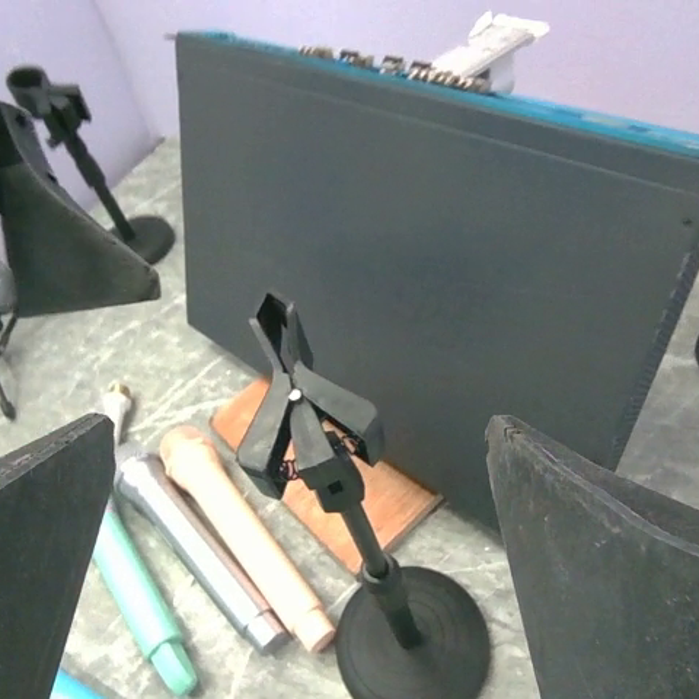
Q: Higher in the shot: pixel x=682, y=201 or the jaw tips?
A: pixel x=682, y=201
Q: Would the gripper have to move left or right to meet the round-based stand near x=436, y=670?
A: right
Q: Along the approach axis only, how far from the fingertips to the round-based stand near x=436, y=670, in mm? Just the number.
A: 27
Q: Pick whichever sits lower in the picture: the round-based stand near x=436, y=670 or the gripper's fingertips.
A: the round-based stand near x=436, y=670
